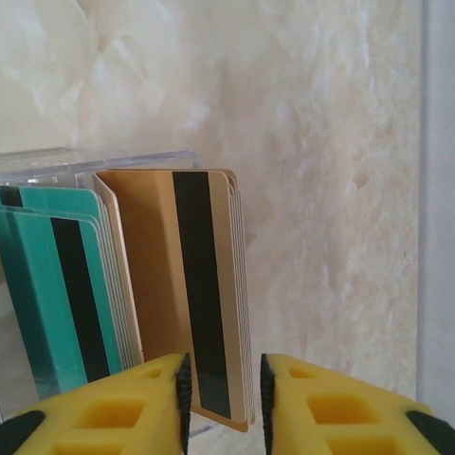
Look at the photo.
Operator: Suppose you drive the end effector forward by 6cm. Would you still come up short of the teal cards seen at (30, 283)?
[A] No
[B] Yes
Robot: [A] No
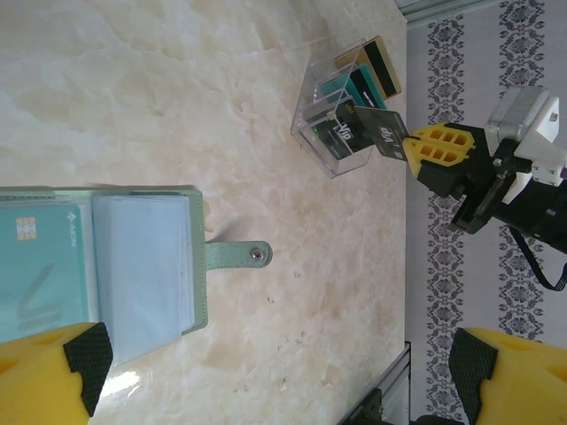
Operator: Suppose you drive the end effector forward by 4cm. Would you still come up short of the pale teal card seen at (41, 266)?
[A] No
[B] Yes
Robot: [B] Yes
